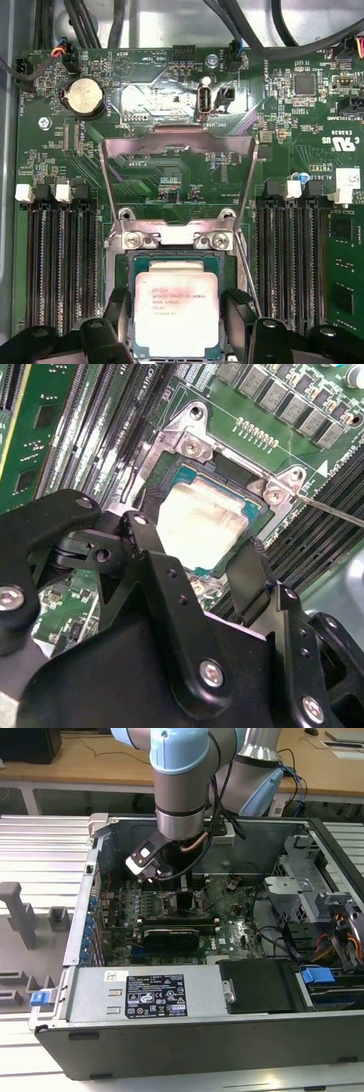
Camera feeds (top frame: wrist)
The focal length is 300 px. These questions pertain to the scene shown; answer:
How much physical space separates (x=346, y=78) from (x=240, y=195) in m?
0.090

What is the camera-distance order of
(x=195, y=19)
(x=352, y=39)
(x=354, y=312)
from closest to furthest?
(x=354, y=312) → (x=352, y=39) → (x=195, y=19)

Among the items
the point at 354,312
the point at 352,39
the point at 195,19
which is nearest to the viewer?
the point at 354,312

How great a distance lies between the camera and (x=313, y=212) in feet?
0.540

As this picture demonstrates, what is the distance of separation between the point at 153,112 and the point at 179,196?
0.162ft

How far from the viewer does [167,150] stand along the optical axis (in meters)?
0.168

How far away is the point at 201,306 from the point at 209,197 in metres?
0.057

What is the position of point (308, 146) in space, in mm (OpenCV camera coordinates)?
(70, -19, 172)

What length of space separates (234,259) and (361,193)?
78mm

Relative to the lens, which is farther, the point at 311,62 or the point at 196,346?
the point at 311,62

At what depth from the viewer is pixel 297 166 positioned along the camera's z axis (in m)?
0.171

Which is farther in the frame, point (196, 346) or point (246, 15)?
point (246, 15)

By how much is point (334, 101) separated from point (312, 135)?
0.075ft

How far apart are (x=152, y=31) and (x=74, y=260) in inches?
5.72

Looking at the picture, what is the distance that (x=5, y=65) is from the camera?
0.465ft

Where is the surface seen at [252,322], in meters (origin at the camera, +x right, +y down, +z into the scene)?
(0.026, 0.052, 0.112)

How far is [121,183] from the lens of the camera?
0.165 metres

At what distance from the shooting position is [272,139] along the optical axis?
0.171 meters

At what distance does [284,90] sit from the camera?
17.4 centimetres

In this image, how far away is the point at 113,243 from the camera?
160 mm

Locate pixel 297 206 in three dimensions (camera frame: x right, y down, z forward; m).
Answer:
(0.061, 0.013, 0.164)

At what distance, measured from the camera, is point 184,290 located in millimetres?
154

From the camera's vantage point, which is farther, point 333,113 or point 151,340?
point 333,113
